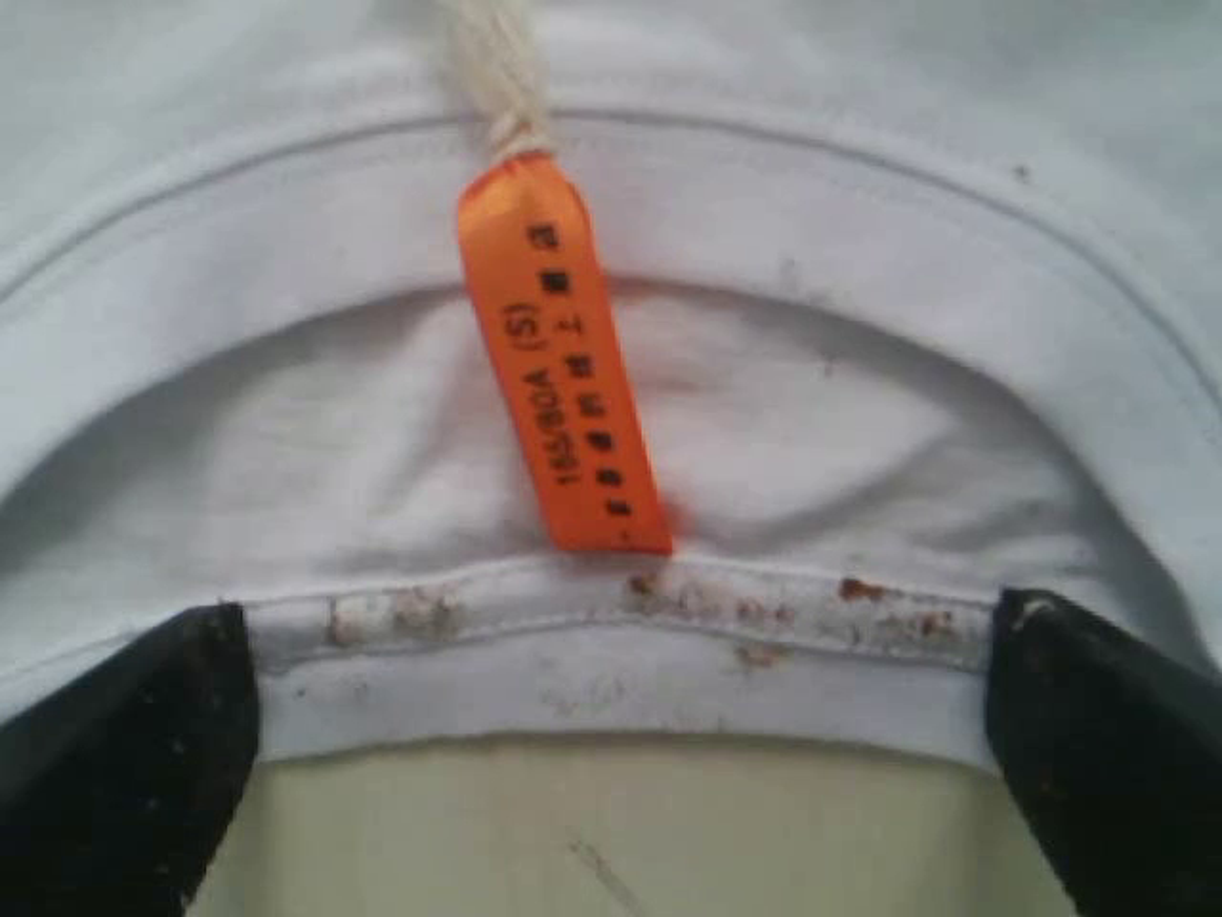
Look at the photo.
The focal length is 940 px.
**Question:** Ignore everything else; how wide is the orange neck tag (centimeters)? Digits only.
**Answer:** 1.2

